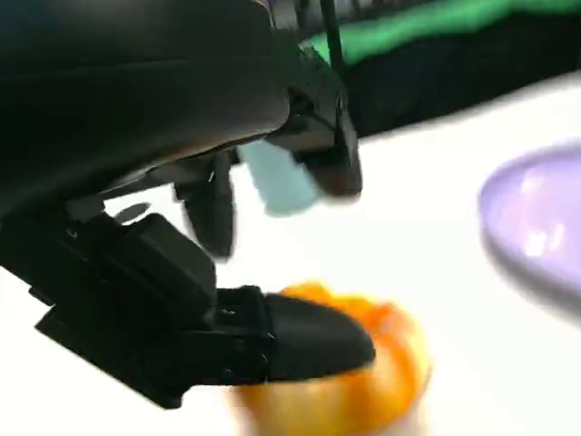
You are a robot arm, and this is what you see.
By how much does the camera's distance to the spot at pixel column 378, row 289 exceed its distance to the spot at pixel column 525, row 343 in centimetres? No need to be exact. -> 7 cm
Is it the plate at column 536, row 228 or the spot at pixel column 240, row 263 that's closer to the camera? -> the plate at column 536, row 228
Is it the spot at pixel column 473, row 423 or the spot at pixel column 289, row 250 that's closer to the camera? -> the spot at pixel column 473, row 423
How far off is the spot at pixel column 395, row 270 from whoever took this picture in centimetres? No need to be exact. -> 28 cm
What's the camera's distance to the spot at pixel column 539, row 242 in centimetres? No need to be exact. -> 26 cm
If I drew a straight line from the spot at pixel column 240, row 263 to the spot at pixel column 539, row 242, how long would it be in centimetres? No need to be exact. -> 24 cm
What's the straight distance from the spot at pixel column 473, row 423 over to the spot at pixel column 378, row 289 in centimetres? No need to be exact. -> 11 cm
